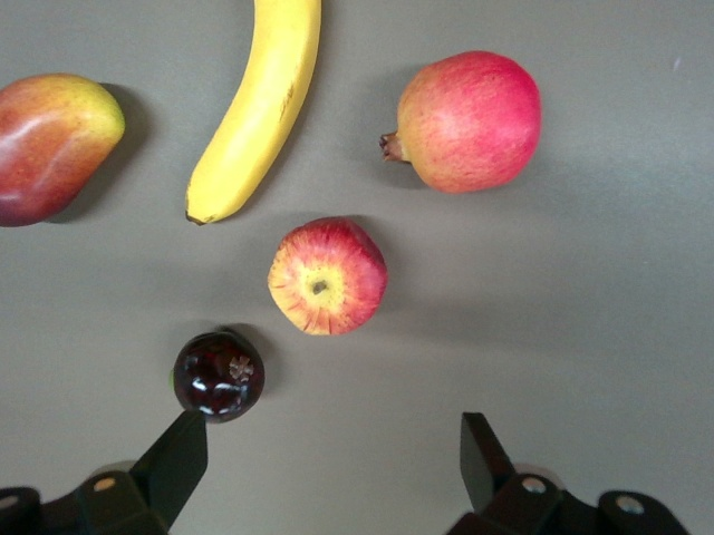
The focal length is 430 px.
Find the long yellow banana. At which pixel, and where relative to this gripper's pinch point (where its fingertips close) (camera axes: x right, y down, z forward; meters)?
[257, 105], offset (-0.048, -0.157, 0.080)

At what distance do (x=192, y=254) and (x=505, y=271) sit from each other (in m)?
0.221

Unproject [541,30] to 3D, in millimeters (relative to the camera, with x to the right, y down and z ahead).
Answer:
(109, -146, 259)

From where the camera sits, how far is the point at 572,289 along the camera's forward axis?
0.975 ft

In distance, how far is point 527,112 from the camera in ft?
0.692

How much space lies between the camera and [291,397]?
33.2 cm

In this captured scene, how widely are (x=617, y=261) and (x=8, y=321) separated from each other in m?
0.450

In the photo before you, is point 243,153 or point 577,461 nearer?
point 243,153

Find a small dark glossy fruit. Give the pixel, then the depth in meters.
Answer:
[220, 376], 0.276 meters

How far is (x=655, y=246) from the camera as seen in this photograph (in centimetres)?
28.7

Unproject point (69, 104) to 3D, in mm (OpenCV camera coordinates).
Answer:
(-167, -96, 246)

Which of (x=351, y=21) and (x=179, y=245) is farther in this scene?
(x=179, y=245)

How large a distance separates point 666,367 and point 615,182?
0.141m

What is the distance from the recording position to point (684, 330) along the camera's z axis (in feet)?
0.984

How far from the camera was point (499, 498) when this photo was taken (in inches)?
3.96

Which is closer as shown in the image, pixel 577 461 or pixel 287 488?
pixel 577 461

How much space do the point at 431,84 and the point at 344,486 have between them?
0.999 ft

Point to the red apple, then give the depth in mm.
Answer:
(326, 275), 243 mm

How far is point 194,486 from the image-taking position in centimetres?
14.2

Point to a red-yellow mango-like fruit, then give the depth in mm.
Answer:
[49, 145], 247 mm

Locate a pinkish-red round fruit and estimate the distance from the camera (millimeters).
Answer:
(469, 119), 208 millimeters

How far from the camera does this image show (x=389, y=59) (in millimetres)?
269
